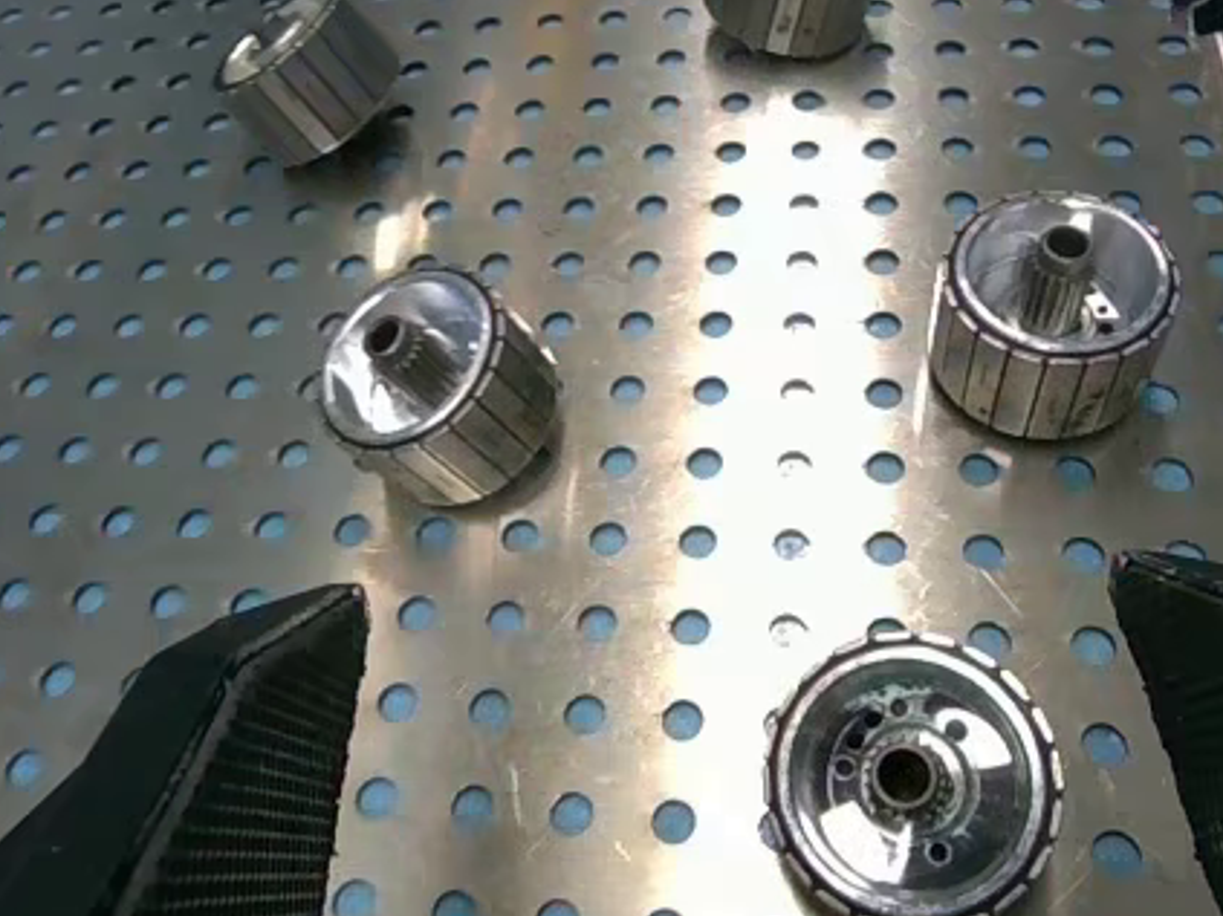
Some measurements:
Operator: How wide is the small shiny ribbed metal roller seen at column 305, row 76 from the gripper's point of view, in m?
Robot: around 0.03 metres
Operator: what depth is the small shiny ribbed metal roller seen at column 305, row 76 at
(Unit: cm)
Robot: around 23 centimetres
